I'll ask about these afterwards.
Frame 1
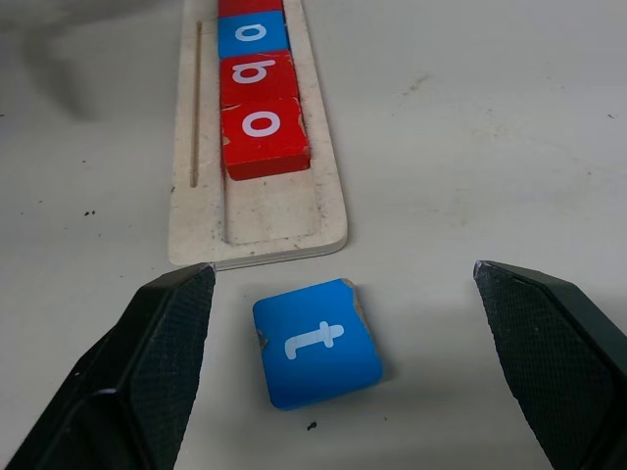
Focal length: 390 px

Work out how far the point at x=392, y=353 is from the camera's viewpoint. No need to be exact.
11 cm, roughly.
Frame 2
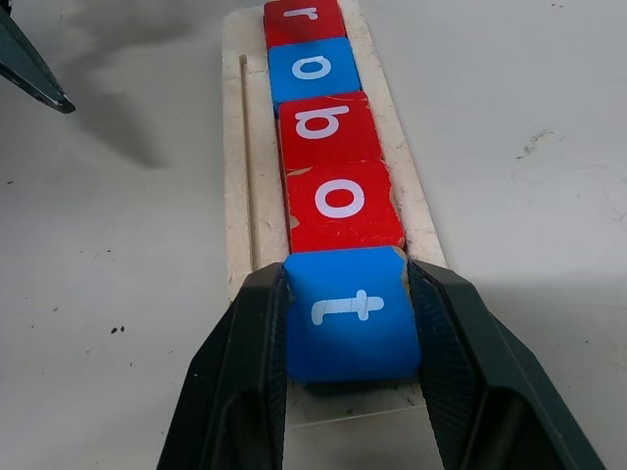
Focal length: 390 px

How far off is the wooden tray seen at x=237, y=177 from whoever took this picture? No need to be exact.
It's roughly 13 cm from the lens.
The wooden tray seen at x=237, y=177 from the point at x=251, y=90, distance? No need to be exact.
They're about 4 cm apart.
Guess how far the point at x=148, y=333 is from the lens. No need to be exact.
It's about 11 cm away.
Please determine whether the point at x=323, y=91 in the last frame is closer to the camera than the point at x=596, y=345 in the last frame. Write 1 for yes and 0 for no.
0
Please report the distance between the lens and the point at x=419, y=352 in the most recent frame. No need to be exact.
8 cm or so.
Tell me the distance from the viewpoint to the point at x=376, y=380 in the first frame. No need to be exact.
10 cm, roughly.
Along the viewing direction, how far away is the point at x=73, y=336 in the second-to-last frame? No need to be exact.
12 cm from the camera.
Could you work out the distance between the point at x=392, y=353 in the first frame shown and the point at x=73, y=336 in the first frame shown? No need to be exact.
roughly 10 cm
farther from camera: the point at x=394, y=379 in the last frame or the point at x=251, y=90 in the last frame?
That's the point at x=251, y=90 in the last frame.
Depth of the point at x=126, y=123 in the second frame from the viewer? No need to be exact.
Maybe 15 cm.
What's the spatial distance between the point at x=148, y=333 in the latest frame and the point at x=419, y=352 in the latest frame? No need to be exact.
Around 7 cm.
